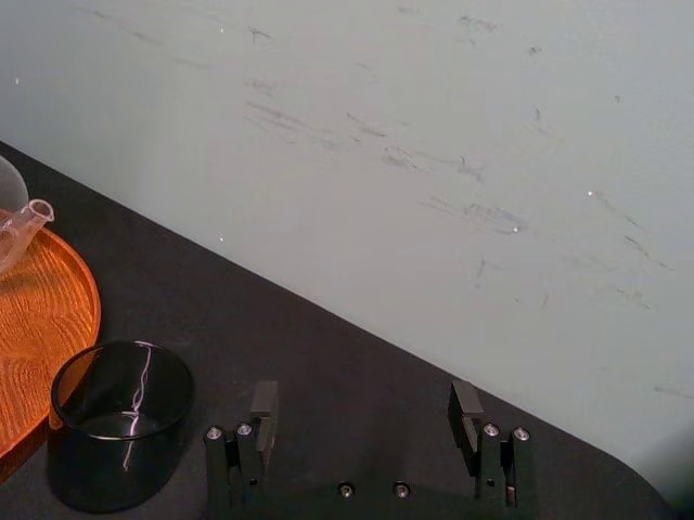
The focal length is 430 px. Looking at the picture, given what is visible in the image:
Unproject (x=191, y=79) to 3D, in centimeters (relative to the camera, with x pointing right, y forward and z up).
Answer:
(-15.3, 41.0, 18.1)

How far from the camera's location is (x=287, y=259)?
0.447 metres

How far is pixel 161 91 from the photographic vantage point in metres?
0.425

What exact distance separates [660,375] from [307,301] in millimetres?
334

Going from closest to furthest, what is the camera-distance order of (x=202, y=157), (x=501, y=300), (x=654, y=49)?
(x=654, y=49) → (x=501, y=300) → (x=202, y=157)

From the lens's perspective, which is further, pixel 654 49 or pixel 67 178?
pixel 67 178

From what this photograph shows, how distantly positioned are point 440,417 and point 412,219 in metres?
0.177

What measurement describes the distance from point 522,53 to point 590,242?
0.524 feet

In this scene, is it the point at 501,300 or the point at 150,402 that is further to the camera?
the point at 501,300

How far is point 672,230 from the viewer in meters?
0.329

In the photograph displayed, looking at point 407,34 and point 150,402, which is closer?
point 150,402

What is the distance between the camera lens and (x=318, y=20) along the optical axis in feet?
1.162

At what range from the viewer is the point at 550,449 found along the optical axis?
385 millimetres

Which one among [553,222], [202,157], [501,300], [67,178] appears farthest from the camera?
[67,178]

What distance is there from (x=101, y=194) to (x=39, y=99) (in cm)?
12.2

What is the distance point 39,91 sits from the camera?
1.550ft

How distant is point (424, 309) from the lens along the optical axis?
0.419 metres

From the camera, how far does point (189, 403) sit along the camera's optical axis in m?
0.221

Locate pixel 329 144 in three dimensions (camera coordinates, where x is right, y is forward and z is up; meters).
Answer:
(-0.019, 0.390, 0.112)

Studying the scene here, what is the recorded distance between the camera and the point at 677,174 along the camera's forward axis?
1.034 feet

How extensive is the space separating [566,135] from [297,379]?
0.938 ft

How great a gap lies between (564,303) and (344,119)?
0.254 metres

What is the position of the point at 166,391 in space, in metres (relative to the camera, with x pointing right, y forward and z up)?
(-0.108, 0.252, -0.074)
